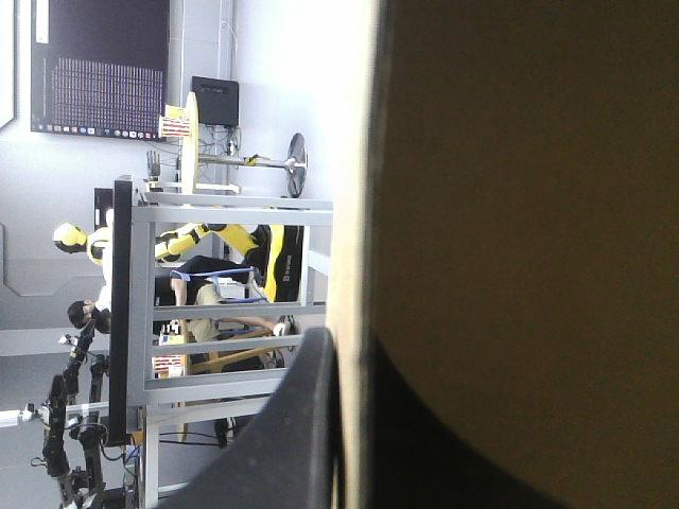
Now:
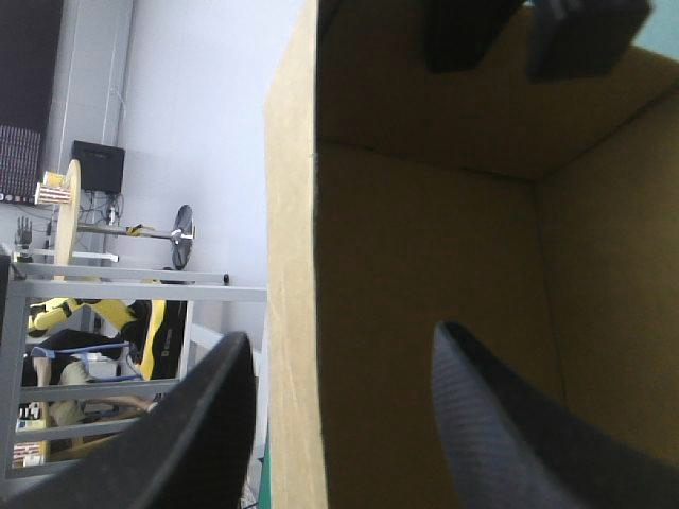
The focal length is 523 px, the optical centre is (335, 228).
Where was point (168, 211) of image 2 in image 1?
[282, 142]
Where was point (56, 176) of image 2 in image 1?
[176, 109]
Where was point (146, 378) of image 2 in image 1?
[271, 300]
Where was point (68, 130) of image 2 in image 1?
[186, 67]
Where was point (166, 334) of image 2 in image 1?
[286, 260]
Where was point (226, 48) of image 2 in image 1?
out of view
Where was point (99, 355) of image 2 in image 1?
[229, 279]
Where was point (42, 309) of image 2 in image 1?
[175, 235]
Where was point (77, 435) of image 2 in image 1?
[213, 350]
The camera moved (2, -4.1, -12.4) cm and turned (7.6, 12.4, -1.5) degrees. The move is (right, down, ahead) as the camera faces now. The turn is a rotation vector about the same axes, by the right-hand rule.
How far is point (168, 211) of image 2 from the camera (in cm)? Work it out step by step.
In image 1: (282, 142)
Lens distortion: small
With the camera's turn undone = (282, 142) rotated by (-7.6, -12.4, 1.5) degrees = (166, 207)
Disparity in y = 207 - 211 = -4 px, too small to triangulate
Depth: about 393.9 cm
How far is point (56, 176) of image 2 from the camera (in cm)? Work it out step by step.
In image 1: (176, 109)
Lens distortion: small
With the camera's turn undone = (176, 109) rotated by (-7.6, -12.4, 1.5) degrees = (49, 167)
Disparity in y = 167 - 176 = -9 px, too small to triangulate
Depth: about 339.0 cm
